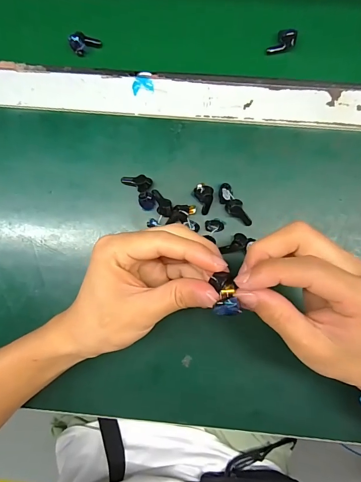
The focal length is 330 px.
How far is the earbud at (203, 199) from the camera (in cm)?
31.4
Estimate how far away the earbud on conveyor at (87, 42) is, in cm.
33.4
